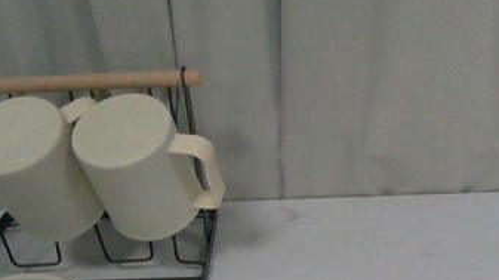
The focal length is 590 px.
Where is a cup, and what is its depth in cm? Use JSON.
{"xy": [135, 157], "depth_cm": 41.9}
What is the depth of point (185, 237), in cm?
58.3
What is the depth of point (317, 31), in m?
0.524
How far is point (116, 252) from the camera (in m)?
0.553
